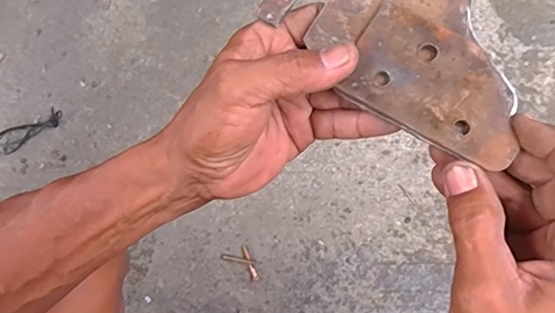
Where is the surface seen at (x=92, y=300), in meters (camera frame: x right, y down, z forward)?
(-0.143, 0.110, 0.362)

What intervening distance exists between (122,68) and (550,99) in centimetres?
69.6

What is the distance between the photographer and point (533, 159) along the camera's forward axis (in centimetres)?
24.5

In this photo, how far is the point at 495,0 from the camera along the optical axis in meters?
0.84

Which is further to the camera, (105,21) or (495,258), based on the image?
(105,21)

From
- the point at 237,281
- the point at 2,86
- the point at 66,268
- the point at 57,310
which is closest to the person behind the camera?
the point at 66,268

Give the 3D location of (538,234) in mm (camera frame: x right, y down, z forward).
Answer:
(133, 40, 251)

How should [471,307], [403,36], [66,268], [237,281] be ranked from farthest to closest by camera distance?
[237,281]
[66,268]
[403,36]
[471,307]

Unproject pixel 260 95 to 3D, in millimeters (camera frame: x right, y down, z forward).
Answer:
(-9, -31, 246)

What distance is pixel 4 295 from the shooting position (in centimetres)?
29.2

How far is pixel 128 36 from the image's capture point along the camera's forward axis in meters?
0.81

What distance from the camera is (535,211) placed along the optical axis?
250 mm

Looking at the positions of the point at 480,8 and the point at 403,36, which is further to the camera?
the point at 480,8

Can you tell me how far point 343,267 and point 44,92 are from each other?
21.79 inches

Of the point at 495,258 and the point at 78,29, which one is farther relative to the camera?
the point at 78,29

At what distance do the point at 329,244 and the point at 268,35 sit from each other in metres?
0.48

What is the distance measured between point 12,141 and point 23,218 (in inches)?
21.05

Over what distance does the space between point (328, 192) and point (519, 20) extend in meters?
0.45

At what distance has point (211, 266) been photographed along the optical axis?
0.70 m

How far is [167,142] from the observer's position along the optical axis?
0.27 meters

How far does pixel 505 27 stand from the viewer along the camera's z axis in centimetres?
82.5

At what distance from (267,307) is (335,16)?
0.51 metres

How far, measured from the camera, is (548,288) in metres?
0.22
